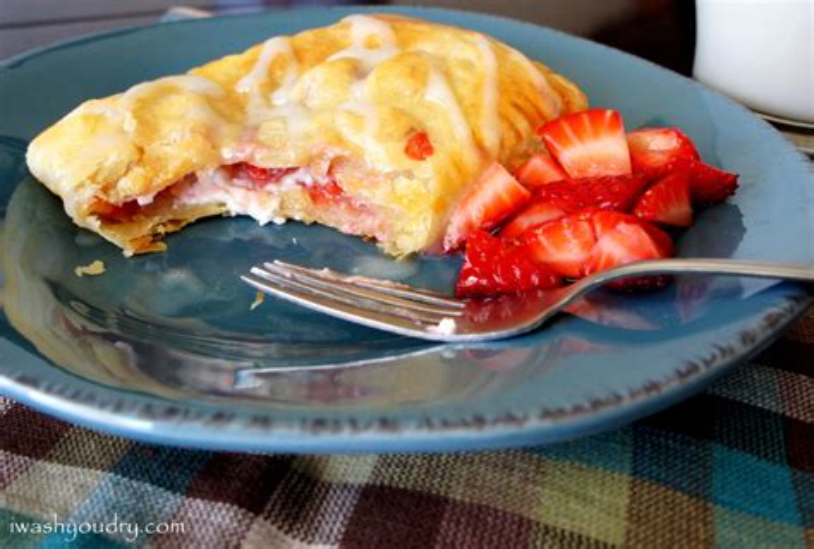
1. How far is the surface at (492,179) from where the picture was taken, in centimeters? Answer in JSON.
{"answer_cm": 30.3}
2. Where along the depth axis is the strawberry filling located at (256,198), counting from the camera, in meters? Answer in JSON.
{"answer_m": 0.326}
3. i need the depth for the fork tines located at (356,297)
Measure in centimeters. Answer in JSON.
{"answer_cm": 27.5}
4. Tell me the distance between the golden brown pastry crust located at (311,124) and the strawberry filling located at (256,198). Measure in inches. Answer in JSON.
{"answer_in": 1.0}
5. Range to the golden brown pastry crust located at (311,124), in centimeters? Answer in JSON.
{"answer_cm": 31.6}
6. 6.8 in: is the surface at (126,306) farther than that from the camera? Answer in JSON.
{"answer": true}
